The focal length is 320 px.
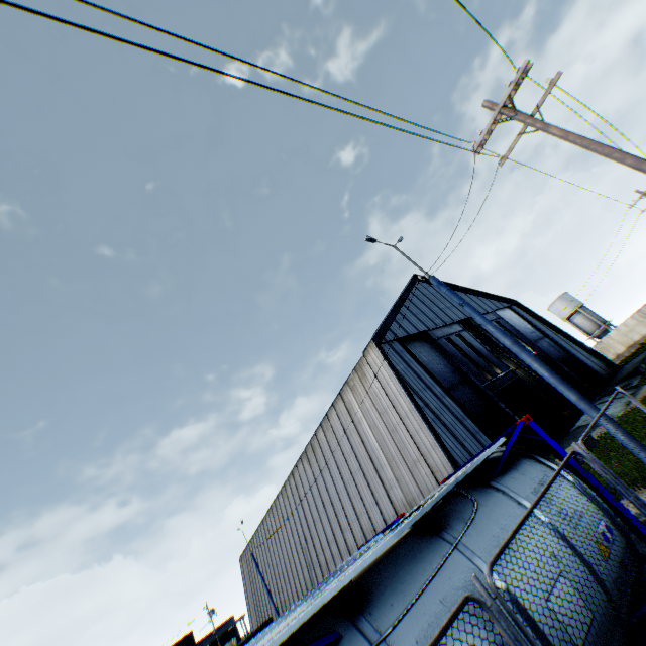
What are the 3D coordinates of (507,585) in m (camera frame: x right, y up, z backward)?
(2.06, -2.94, -3.61)

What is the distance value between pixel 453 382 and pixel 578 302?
4784 centimetres

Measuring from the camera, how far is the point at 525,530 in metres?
4.61

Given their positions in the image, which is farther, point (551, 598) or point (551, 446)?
point (551, 446)

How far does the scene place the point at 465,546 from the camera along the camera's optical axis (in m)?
4.27

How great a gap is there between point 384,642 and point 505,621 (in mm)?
1275

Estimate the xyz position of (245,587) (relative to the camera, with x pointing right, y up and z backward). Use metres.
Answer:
(-11.10, -38.09, -46.44)

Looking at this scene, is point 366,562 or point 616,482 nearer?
point 366,562

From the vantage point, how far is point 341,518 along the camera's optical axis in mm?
24172

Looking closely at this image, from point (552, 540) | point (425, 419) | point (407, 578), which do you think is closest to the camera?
point (407, 578)

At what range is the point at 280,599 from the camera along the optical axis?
34.8 m

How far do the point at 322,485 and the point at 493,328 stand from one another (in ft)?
73.1

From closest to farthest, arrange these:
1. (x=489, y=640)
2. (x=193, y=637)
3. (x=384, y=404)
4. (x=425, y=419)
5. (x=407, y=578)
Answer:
(x=489, y=640), (x=407, y=578), (x=425, y=419), (x=384, y=404), (x=193, y=637)

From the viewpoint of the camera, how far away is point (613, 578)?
4582mm

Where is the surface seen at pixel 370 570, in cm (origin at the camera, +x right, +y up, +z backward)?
(61, -315, -410)

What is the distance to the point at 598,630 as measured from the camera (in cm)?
399

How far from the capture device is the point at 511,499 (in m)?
5.07

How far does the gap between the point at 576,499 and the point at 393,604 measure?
152 inches

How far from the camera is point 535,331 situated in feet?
104

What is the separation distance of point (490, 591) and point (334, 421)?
21.7 m

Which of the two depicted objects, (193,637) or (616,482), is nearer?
(616,482)

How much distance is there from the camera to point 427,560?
4.08 meters

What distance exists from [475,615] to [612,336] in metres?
58.7
